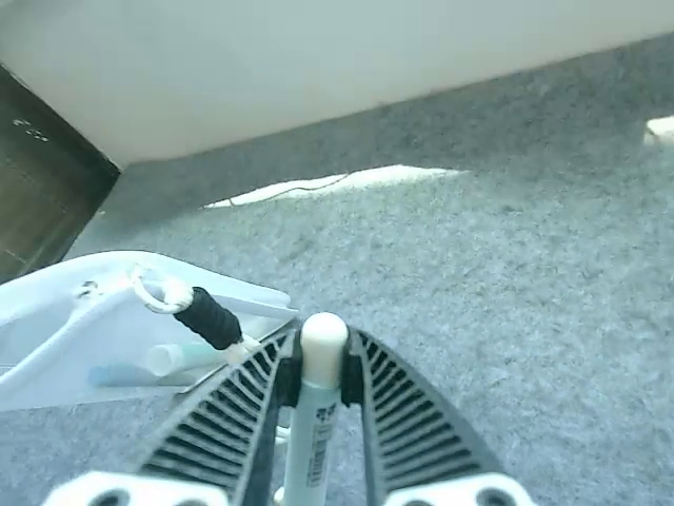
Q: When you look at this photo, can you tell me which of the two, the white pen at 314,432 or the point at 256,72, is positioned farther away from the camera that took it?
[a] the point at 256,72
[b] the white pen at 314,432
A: [a] the point at 256,72
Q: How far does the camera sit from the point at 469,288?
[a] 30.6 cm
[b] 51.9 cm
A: [a] 30.6 cm
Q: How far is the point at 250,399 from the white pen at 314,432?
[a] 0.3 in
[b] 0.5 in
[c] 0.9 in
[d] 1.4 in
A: [d] 1.4 in
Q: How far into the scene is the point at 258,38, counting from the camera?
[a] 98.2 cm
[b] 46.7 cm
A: [b] 46.7 cm
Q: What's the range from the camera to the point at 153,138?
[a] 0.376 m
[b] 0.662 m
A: [b] 0.662 m
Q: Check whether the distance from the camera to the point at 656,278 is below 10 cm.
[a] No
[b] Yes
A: [a] No
